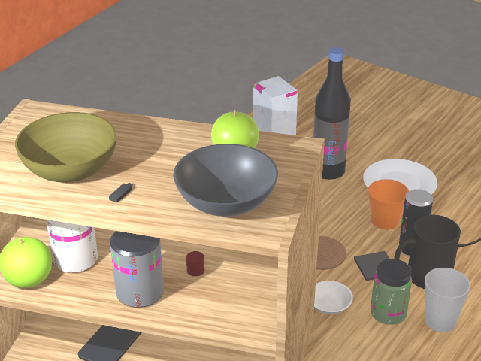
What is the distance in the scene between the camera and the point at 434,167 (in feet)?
6.40

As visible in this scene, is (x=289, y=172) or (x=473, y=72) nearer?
(x=289, y=172)

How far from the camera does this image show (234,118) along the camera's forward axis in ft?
4.12

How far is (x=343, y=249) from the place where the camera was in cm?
171.5

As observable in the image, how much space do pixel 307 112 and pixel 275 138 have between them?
83.1cm

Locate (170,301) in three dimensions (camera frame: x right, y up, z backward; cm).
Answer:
(-10.8, -18.6, -131.0)

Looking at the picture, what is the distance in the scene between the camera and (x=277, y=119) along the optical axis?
188.0cm

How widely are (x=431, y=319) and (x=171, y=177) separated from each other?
578 mm

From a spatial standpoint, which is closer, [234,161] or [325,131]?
[234,161]

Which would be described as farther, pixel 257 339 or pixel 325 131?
pixel 325 131

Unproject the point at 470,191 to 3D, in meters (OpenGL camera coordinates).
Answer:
(0.504, -0.024, -1.876)

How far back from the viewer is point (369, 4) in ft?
15.98

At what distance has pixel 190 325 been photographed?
4.167 feet

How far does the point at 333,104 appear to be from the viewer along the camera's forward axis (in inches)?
71.05

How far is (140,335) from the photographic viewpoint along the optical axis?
1.51 m

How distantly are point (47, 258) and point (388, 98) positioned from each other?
1.16m

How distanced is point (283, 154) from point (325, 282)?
1.319ft
